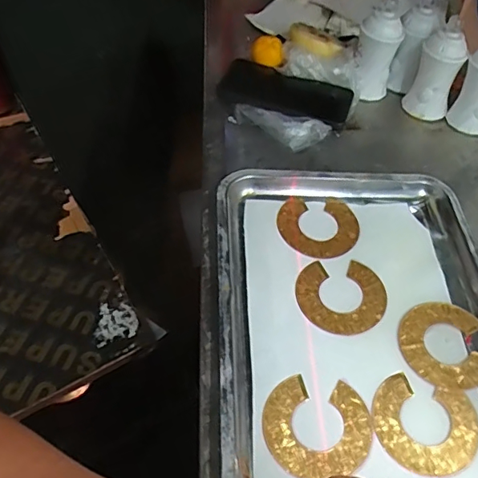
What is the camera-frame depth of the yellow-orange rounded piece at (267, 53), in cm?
66.2
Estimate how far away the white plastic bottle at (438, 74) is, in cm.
62.7
